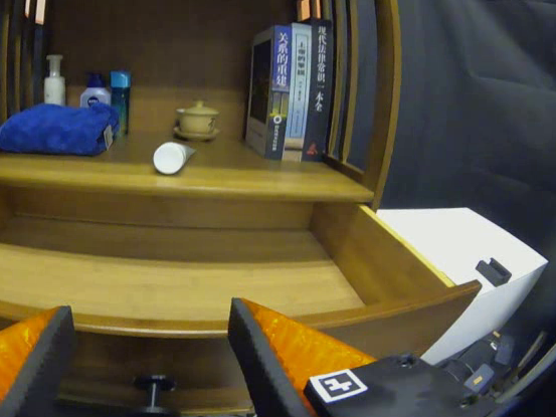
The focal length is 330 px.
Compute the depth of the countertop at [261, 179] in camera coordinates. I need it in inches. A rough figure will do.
Looking through the camera, the countertop at [261, 179] is about 18 in away.

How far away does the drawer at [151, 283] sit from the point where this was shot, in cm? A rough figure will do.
In this image, the depth of the drawer at [151, 283] is roughly 37 cm.

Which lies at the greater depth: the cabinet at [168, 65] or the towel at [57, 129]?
Of the two, the cabinet at [168, 65] and the towel at [57, 129], the farther is the cabinet.

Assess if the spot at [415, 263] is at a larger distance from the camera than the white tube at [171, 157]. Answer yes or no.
no

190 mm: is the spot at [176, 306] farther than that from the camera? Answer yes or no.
yes

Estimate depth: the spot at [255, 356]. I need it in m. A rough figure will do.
The range from the camera to the spot at [255, 356] is 0.11 m.

